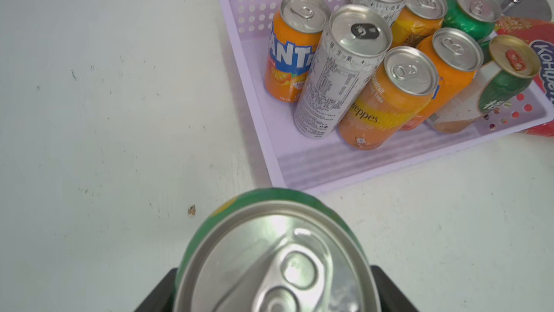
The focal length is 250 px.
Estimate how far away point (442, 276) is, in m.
0.281
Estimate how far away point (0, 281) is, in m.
0.237
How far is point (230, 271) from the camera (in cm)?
6.9
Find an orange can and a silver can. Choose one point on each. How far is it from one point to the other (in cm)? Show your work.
Orange can: at (302, 17), depth ≈ 25.5 cm
Silver can: at (354, 43), depth ≈ 21.0 cm
Offset across the image ≈ 5.4 cm
Depth offset = 25.5 - 21.0 = 4.5 cm
Total distance = sqrt(offset across the image^2 + depth offset^2) = sqrt(5.4^2 + 4.5^2) = 7.0 cm
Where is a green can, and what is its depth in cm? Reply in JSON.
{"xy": [474, 9], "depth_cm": 29.7}
